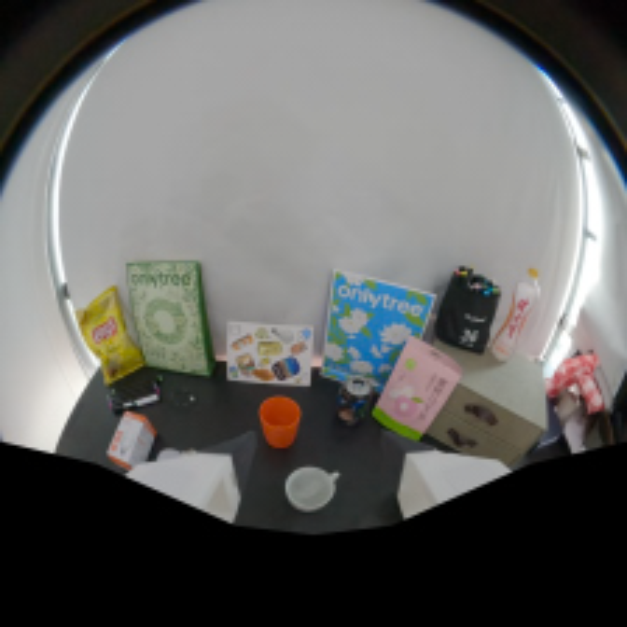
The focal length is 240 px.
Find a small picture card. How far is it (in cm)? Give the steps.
Position in the image: (270, 354)
Edge pixels: (228, 354), (312, 354)
Span in pixels = 312 - 228 = 84 px
Physical span ≈ 20.6 cm
Distance = focal length × physical span / span in pixels = 240 × 20.6 / 84 = 58.9 cm
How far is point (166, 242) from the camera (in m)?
0.439
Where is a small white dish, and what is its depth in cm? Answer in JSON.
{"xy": [312, 488], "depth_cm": 34.5}
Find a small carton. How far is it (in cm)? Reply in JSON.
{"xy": [130, 440], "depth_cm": 30.5}
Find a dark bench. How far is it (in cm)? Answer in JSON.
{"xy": [211, 407], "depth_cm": 49.7}
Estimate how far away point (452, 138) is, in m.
0.352
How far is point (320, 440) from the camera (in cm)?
46.4
